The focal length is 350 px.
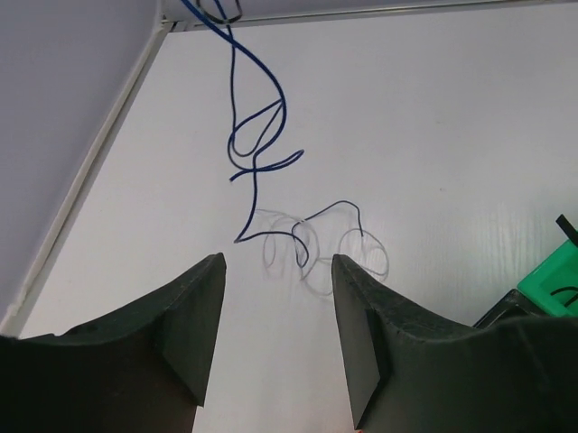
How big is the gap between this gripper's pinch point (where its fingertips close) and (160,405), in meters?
0.08

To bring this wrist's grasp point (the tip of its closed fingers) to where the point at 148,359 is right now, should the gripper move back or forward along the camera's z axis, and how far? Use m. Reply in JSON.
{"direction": "back", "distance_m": 0.081}

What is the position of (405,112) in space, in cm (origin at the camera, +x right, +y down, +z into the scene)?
(13.9, -13.4, 43.0)

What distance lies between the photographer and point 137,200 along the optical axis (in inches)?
18.28

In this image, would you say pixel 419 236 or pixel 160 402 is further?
pixel 419 236

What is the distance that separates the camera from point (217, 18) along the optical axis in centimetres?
61.7

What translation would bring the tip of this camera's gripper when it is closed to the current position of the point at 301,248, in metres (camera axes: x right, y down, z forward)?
(0.016, 0.013, 0.233)

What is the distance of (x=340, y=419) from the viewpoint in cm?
30.5

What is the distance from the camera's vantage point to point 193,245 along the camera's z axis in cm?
41.5

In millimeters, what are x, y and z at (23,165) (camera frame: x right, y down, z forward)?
(-340, -71, 444)

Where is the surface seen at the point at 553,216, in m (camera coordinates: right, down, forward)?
(0.253, -0.005, 0.337)

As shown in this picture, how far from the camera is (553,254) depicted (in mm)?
251

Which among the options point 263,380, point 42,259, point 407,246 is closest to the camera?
point 263,380

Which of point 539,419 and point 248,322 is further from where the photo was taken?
point 248,322

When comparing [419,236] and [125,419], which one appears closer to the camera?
[125,419]

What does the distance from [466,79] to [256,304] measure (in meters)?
0.37

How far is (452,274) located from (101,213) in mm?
433

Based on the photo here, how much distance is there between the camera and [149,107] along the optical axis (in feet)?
1.77

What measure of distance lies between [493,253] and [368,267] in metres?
0.12

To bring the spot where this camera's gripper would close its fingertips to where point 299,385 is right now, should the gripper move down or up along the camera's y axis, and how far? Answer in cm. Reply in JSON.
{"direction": "down", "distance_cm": 13.5}

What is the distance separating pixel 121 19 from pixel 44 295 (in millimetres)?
443

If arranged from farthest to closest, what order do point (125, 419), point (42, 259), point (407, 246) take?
point (42, 259)
point (407, 246)
point (125, 419)

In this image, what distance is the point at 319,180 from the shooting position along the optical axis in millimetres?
414

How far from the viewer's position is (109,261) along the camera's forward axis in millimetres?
433

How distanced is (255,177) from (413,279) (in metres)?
0.22

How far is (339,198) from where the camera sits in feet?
1.31

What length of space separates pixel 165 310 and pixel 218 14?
67.6 cm
